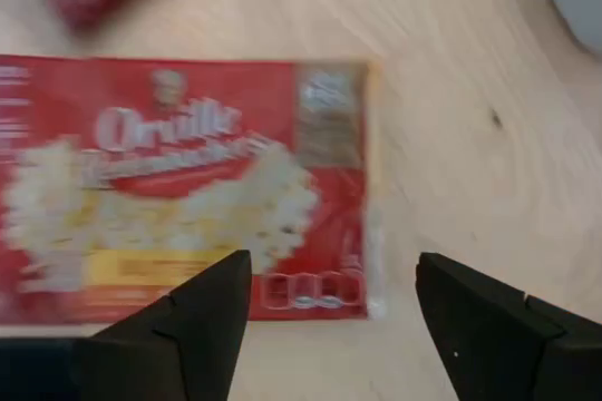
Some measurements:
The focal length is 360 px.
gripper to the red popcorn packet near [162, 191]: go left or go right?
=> Left
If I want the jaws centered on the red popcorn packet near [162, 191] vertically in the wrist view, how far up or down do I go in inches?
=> 0.5 in up
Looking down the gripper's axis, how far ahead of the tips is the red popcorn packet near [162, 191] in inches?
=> 1.1 in
